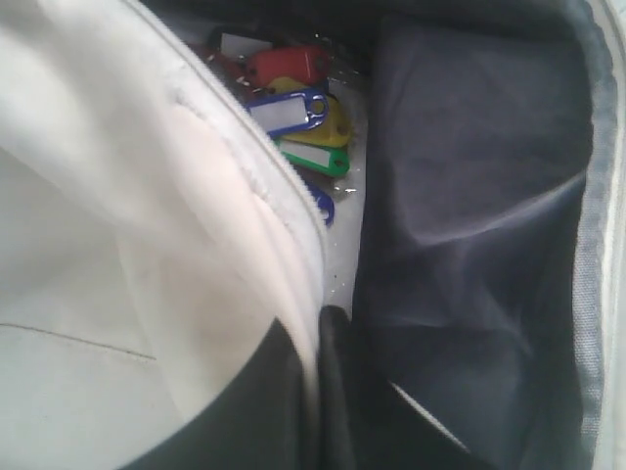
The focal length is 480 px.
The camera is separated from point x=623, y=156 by 176 mm.
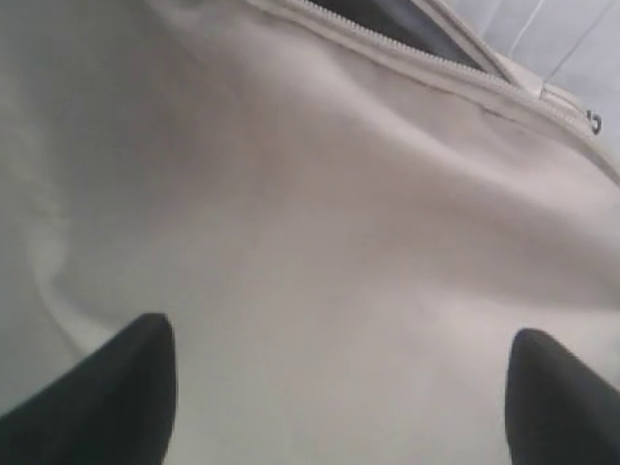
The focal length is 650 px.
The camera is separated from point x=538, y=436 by 105 mm.
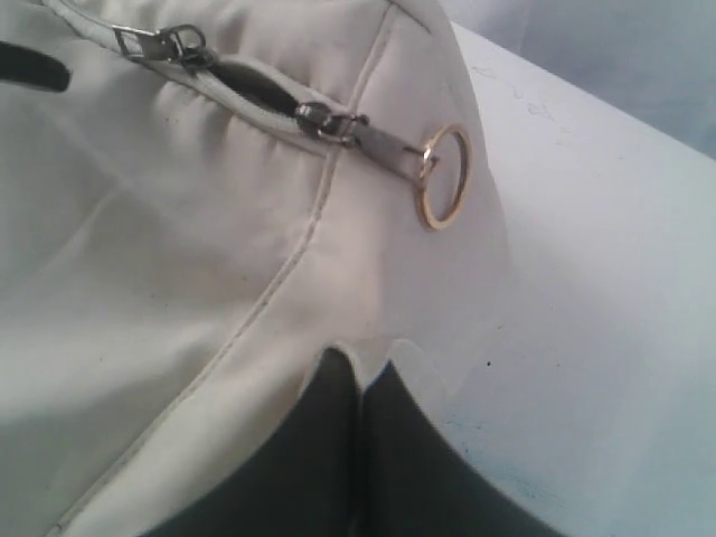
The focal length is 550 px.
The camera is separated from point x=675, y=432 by 299 mm.
